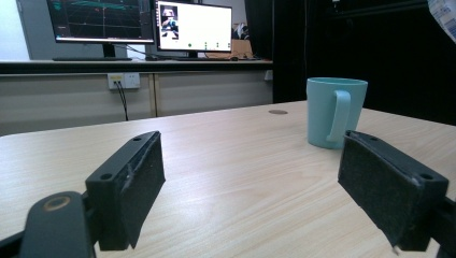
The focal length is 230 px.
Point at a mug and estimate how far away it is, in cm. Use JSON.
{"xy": [336, 94], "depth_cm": 31.2}
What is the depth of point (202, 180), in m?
0.265
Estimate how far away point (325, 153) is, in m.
0.343
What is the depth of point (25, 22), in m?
1.785
